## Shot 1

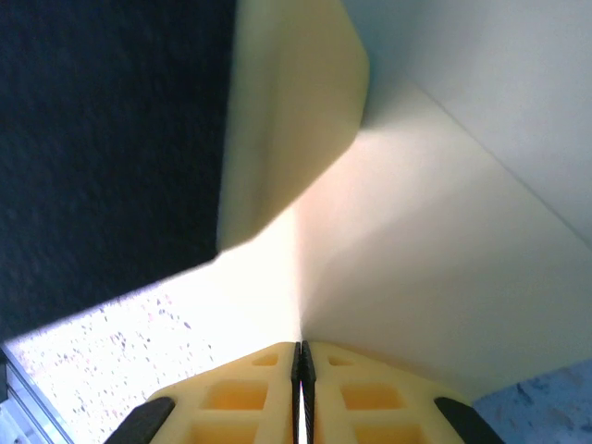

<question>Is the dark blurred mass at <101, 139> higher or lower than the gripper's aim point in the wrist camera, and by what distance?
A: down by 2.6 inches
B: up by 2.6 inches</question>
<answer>B</answer>
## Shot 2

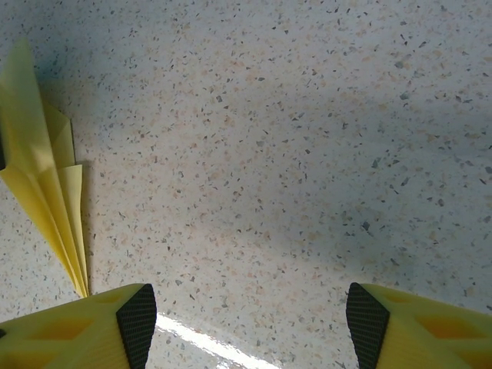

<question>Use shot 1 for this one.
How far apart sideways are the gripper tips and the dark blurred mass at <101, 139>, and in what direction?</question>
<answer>Left by 0.7 inches.</answer>
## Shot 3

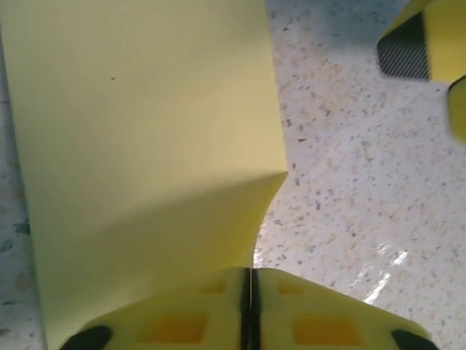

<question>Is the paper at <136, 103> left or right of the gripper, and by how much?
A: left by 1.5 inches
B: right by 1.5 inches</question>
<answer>A</answer>
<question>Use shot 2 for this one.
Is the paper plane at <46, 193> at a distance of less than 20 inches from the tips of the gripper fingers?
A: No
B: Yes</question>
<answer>B</answer>
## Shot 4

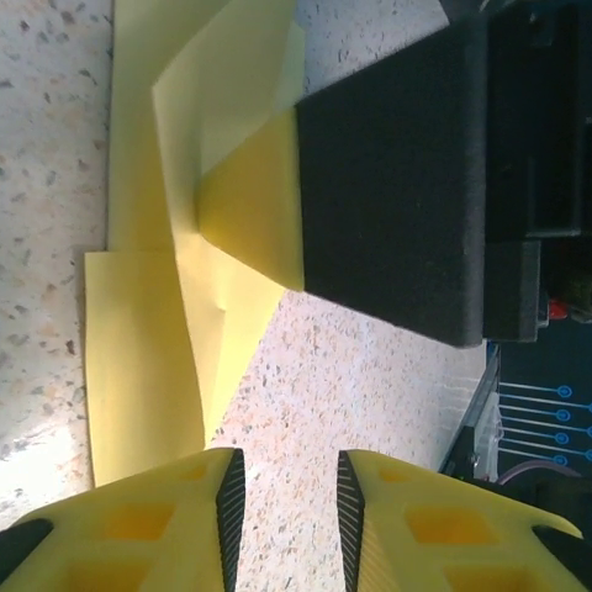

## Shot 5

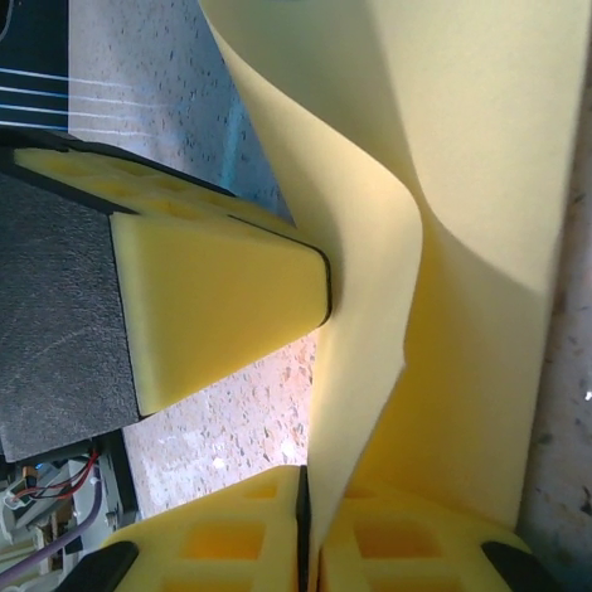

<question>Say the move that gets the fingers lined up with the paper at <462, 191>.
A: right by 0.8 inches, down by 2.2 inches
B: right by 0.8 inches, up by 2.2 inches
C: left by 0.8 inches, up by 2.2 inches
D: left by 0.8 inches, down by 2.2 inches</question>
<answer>B</answer>
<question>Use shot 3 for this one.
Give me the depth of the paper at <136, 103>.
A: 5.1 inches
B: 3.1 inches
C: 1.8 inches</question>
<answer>A</answer>
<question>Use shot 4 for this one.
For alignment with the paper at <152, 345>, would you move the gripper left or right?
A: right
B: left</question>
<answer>B</answer>
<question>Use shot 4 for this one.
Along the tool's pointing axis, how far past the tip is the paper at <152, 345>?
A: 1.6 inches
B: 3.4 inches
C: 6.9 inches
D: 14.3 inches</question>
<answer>A</answer>
